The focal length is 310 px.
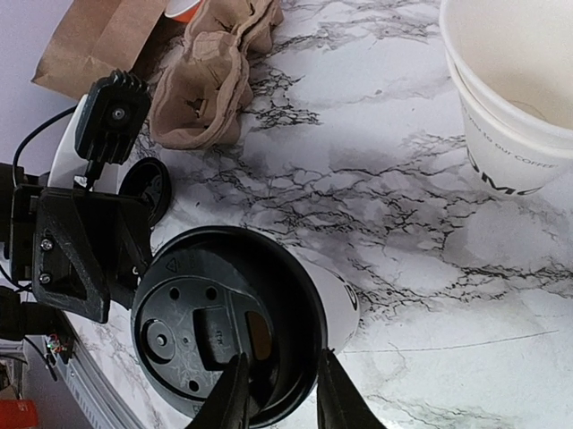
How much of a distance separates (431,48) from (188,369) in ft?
0.92

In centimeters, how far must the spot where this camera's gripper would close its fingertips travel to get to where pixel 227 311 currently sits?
2.7

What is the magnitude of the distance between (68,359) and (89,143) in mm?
463

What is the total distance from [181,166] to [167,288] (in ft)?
0.79

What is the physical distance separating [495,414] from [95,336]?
47.0 centimetres

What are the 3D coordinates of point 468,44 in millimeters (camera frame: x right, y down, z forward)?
(80, -71, 100)

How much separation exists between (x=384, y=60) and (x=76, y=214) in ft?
0.84

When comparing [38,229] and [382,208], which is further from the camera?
[382,208]

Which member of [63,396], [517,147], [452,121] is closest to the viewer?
[517,147]

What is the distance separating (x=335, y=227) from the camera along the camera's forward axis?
0.23 m

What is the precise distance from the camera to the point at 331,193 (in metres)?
0.23

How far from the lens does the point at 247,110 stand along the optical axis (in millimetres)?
298

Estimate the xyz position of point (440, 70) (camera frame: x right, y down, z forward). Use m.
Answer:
(0.130, -0.114, 0.207)

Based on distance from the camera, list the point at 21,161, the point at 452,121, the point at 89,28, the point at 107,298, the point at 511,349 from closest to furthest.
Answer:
the point at 107,298 → the point at 511,349 → the point at 452,121 → the point at 89,28 → the point at 21,161

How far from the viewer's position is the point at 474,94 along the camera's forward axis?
0.296ft

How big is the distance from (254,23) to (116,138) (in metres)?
0.18

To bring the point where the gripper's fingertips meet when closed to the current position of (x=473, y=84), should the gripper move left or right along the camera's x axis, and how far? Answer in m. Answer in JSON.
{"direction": "right", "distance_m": 0.062}

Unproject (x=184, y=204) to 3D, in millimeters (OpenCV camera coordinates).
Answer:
(-99, -8, 315)

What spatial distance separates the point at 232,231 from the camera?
0.387 ft

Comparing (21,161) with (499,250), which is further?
(21,161)

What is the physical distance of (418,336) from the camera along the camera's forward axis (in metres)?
0.18

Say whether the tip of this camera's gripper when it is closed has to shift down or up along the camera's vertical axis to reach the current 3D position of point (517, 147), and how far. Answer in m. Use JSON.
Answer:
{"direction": "up", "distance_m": 0.076}

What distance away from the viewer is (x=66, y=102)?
0.55 metres

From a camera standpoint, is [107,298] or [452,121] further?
[452,121]

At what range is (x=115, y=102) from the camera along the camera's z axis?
14.9 cm

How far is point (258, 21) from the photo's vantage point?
9.90 inches

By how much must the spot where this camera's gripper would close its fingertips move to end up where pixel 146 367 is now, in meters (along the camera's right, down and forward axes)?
(-0.057, 0.014, 0.018)
